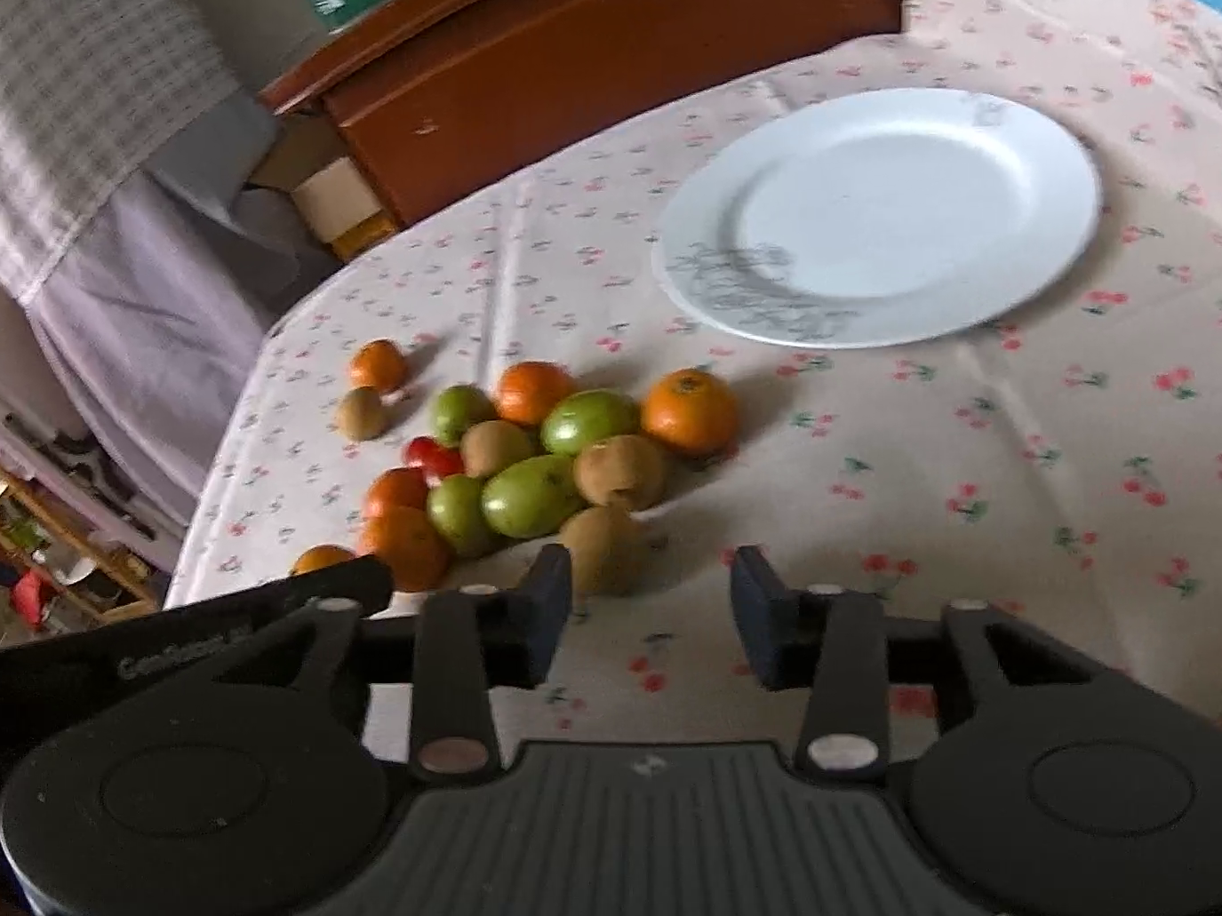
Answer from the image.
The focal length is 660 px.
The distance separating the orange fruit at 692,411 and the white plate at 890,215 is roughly 5 inches.
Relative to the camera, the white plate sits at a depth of 11 inches.
